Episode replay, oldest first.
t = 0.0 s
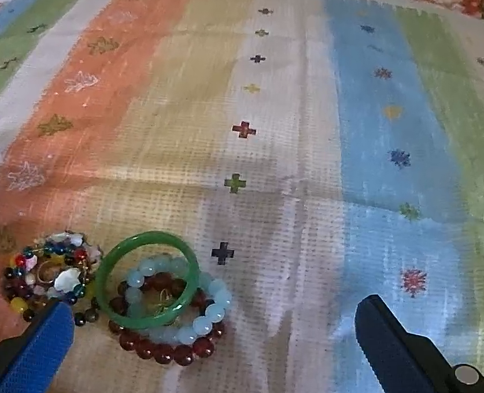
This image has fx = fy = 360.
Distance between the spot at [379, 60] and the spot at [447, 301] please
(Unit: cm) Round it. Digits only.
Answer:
29
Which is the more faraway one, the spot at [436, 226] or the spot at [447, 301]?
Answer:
spot at [436, 226]
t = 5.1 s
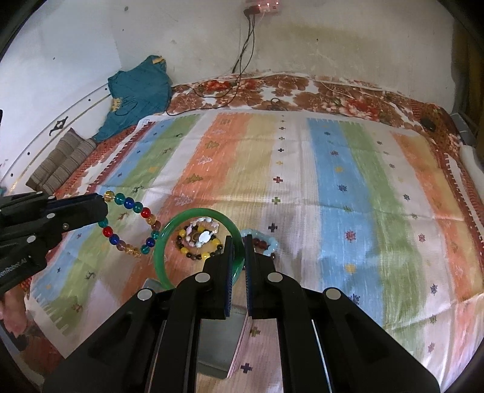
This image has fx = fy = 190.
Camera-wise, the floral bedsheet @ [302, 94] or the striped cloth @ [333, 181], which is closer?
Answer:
striped cloth
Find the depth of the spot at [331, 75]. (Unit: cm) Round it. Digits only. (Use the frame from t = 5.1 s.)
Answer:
69
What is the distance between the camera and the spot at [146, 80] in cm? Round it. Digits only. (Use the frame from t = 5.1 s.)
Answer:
81
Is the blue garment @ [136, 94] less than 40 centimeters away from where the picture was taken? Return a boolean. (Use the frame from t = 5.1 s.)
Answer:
false
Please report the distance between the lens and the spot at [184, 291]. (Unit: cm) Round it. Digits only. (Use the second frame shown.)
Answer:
7
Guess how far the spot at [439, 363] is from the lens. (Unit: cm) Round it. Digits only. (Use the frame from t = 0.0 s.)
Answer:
7
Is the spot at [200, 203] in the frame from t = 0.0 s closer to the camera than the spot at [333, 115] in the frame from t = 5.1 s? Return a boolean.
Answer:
true
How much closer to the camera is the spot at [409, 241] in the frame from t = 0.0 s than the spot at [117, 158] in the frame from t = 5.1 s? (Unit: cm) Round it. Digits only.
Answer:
31
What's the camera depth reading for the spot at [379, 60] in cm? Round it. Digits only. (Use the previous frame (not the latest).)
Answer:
38
